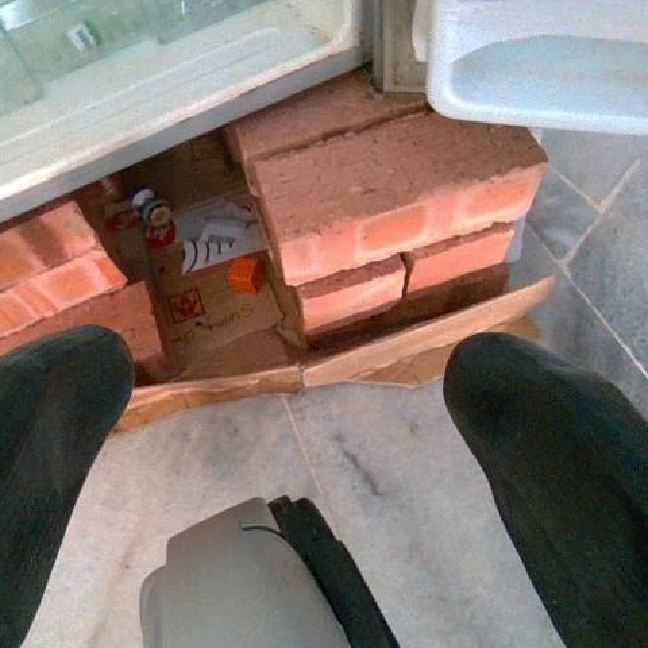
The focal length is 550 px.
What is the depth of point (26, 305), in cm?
52.9
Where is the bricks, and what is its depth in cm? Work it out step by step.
Location: (381, 203)
Endpoints: (266, 225), (539, 144)
Apparent size = √((539 - 266)² + (225 - 144)²) = 285 px
Actual size ≈ 20.0 cm
Distance = focal length × actual size / apparent size = 550 × 20.0 / 285 = 38.6 cm
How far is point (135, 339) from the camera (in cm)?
52.4
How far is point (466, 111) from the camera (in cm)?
29.7
